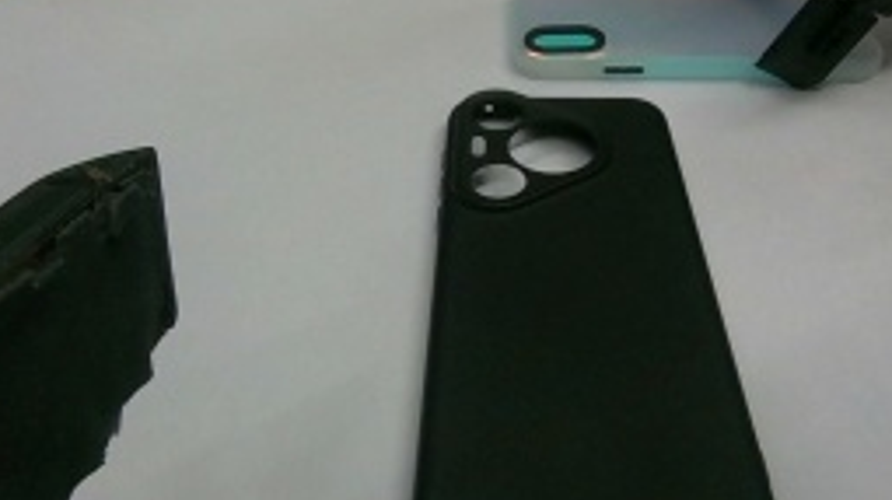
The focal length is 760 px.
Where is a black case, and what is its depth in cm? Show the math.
Position in the image: (589, 326)
Opposite edges: (432, 332), (722, 332)
Apparent size = 722 - 432 = 290 px
Physical size: about 7.5 cm
Depth = focal length * physical size / apparent size = 760 * 7.5 / 290 = 19.7 cm
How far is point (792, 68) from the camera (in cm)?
28.6
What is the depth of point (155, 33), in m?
0.34
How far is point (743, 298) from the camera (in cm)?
21.6
